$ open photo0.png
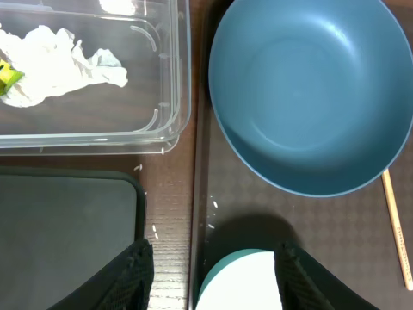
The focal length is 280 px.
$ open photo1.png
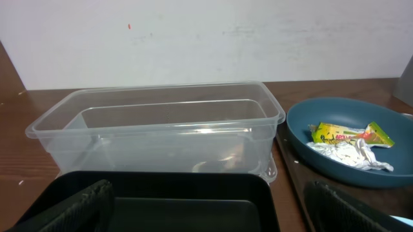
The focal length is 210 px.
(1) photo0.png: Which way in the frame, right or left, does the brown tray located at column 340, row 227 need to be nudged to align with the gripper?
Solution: left
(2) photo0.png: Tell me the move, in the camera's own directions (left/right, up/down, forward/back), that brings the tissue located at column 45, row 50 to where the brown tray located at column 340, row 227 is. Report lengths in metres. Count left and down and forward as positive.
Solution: (-0.26, 0.16, 0.09)
